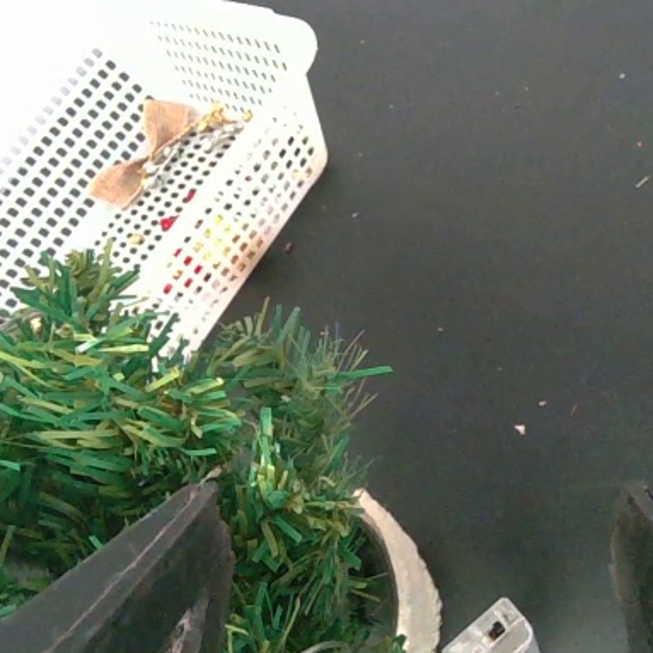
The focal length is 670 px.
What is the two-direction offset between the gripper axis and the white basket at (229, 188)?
left 4.5 inches; down 2.0 inches
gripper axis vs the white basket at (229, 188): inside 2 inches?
no
